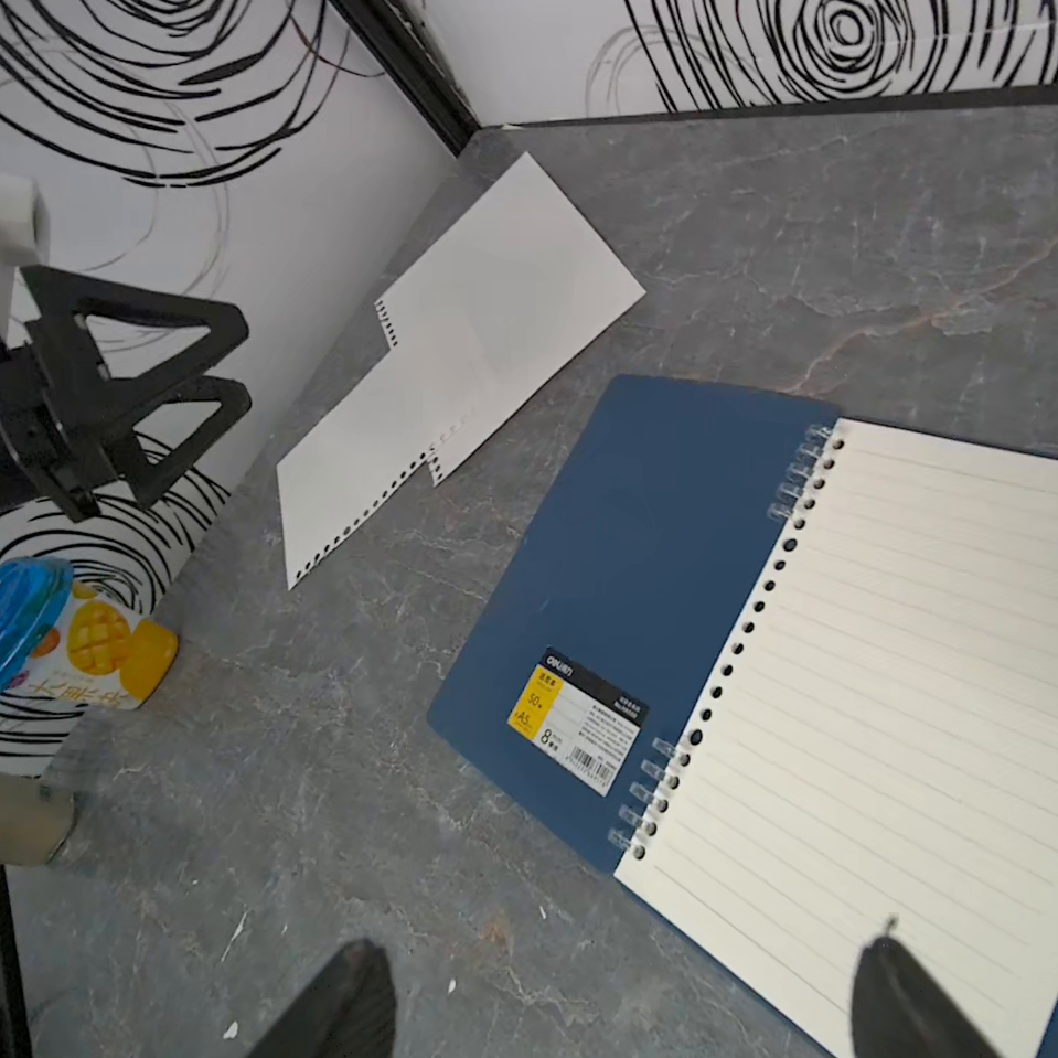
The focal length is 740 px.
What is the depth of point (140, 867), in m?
0.480
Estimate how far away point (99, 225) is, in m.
0.589
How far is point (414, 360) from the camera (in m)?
0.566
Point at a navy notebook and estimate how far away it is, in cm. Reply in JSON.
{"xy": [650, 580], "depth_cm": 35.2}
